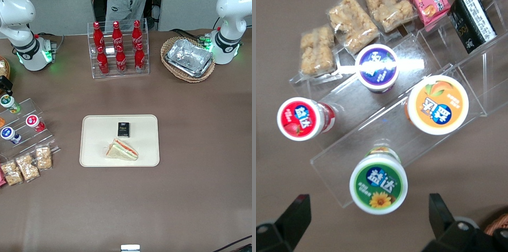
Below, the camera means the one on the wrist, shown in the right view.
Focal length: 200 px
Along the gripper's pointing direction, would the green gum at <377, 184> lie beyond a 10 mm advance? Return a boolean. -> True
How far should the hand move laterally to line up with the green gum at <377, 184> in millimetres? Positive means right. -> +4
